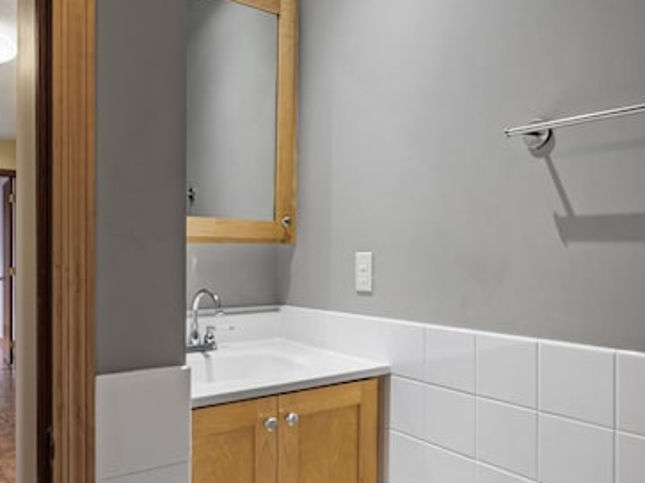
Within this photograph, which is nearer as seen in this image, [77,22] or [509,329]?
[77,22]

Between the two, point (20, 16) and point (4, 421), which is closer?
point (20, 16)

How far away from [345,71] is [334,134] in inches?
8.4

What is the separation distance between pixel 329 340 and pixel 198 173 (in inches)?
30.7

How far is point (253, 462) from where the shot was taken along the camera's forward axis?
56.8 inches

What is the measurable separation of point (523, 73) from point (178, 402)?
1.15 meters

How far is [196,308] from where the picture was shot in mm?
1961

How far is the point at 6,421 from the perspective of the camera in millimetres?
3748

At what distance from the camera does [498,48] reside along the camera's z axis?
1528mm

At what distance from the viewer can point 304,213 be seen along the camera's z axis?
2130 millimetres

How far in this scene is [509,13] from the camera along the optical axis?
4.95 ft

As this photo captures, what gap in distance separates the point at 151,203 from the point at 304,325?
1.24m

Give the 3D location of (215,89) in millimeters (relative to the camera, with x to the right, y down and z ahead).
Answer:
(-412, -578, 2124)

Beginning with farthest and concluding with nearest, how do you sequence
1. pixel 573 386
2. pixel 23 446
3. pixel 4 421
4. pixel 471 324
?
1. pixel 4 421
2. pixel 471 324
3. pixel 573 386
4. pixel 23 446

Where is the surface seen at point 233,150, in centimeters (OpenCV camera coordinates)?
(-35, -35, 214)

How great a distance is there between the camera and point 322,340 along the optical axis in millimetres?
2023

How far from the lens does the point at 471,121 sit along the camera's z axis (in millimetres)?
1583

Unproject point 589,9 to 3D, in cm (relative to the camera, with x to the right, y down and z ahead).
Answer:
(60, -53, 135)

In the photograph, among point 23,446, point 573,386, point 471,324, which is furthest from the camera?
point 471,324

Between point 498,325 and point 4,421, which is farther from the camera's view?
point 4,421

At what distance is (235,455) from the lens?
1415mm

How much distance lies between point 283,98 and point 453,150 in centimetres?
80

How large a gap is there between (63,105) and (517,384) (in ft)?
3.93
